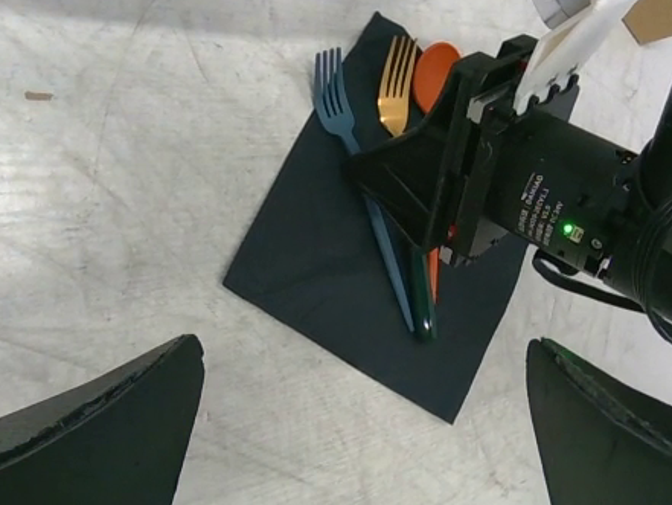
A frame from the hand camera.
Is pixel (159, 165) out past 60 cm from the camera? no
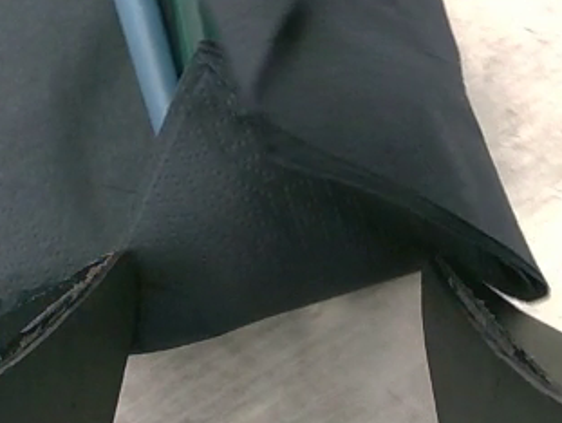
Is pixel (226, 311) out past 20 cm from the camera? no
